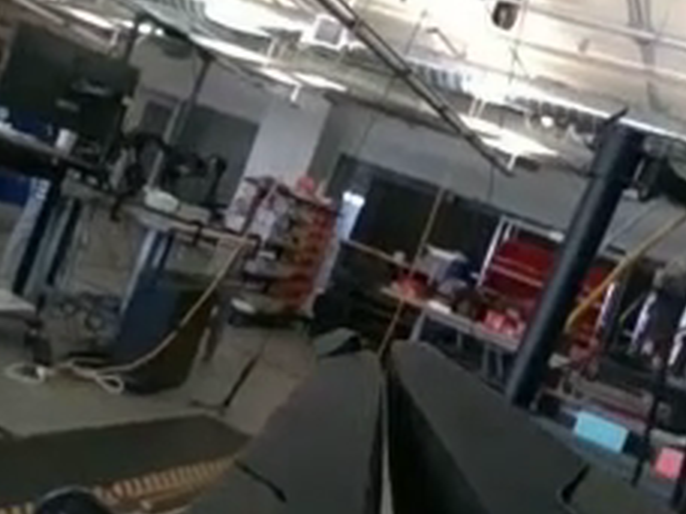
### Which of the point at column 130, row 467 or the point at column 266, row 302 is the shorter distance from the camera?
the point at column 130, row 467

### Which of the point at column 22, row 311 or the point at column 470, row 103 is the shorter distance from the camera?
the point at column 22, row 311

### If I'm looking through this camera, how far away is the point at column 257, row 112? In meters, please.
5.87 meters

